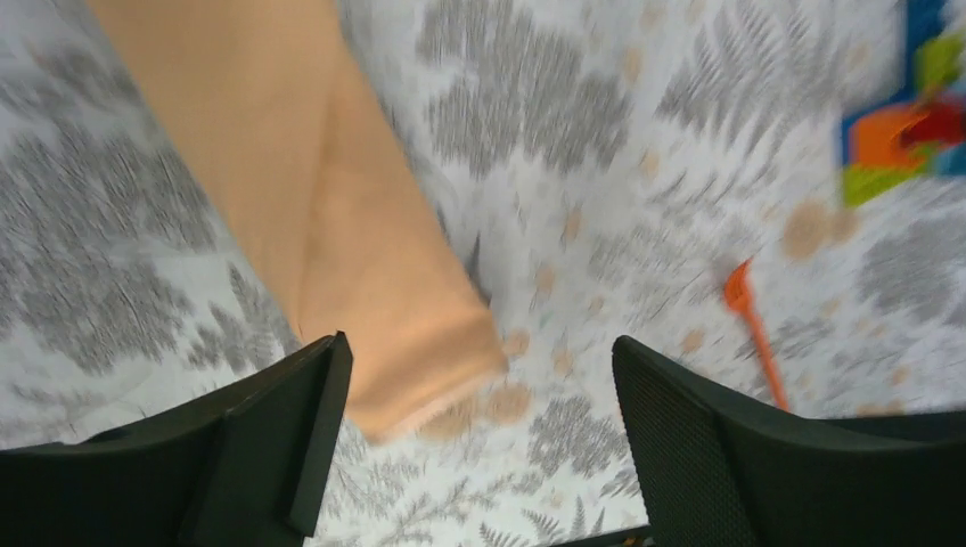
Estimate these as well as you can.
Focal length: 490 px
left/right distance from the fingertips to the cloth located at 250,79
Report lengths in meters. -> Left 0.093 m
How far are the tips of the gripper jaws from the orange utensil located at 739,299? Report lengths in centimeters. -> 27.1 cm
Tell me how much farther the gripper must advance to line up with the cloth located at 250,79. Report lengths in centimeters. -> 10.6 cm
